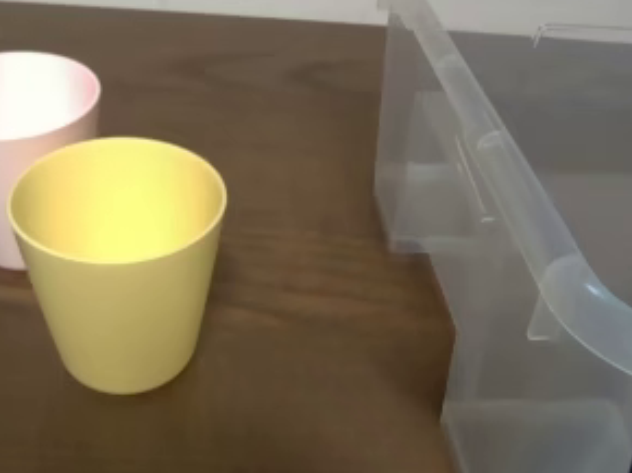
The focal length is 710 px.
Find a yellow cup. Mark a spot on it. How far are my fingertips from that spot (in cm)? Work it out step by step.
Where the fingertips would meet: at (272, 457), depth ≈ 9.5 cm
Yellow cup: at (116, 203), depth ≈ 29.8 cm
Forward = object depth − fingertip depth = 29.8 − 9.5 = 20.3 cm
Right of the fingertips ≈ -6.8 cm
Down from the fingertips ≈ -3.5 cm
Distance = √(forward² + right² + down²) = √(20.3² + (-6.8)² + (-3.5)²) = 21.7 cm
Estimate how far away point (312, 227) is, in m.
0.385
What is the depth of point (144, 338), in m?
0.267
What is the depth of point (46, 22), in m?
0.564
